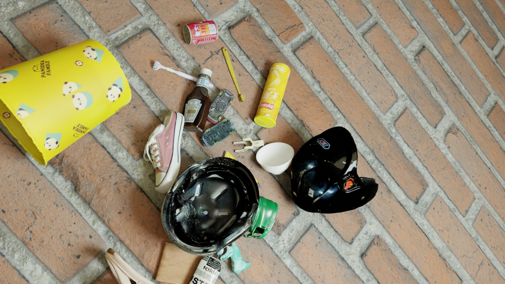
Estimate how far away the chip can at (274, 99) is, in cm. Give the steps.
Edge pixels: (283, 63), (263, 126)
Real size across the view ~ 21.8 cm
Size in the image = sqrt((283 - 263)**2 + (126 - 63)**2) = 66 px
Focal length ~ 360 px
Depth = focal length * real size / size in the image = 360 * 21.8 / 66 = 118.9 cm
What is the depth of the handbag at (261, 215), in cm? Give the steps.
Edge pixels: (270, 200), (255, 238)
Real size across the view ~ 11.8 cm
Size in the image = sqrt((270 - 255)**2 + (238 - 200)**2) = 41 px
Depth = focal length * real size / size in the image = 360 * 11.8 / 41 = 103.6 cm
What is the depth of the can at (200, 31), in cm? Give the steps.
Edge pixels: (183, 35), (217, 30)
Real size across the view ~ 10.8 cm
Size in the image = sqrt((217 - 183)**2 + (35 - 30)**2) = 34 px
Depth = focal length * real size / size in the image = 360 * 10.8 / 34 = 114.4 cm
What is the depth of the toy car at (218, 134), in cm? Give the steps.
Edge pixels: (202, 143), (232, 123)
Real size across the view ~ 11.0 cm
Size in the image = sqrt((232 - 202)**2 + (143 - 123)**2) = 36 px
Depth = focal length * real size / size in the image = 360 * 11.0 / 36 = 110.0 cm
